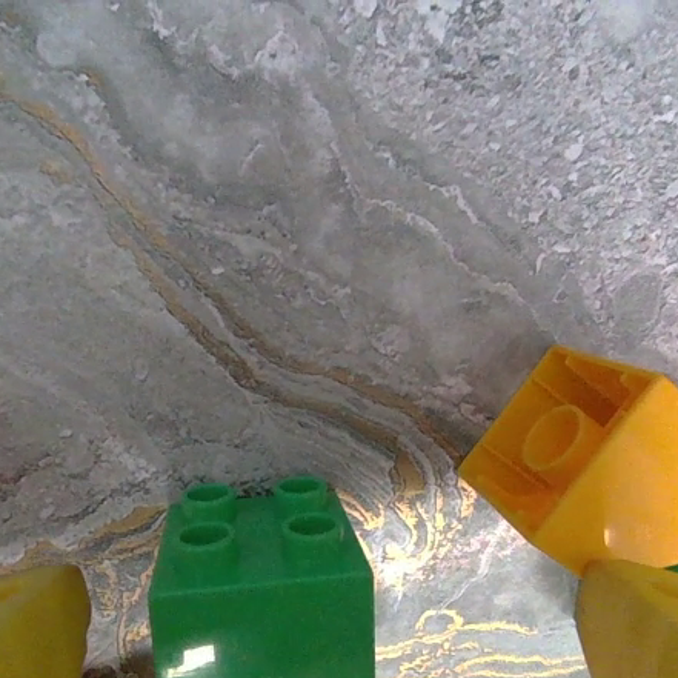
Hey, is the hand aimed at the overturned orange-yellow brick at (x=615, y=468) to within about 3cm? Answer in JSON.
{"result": false}
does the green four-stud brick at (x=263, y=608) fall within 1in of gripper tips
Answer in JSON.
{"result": true}
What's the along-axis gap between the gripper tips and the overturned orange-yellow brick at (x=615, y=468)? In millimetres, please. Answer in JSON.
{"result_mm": 6}
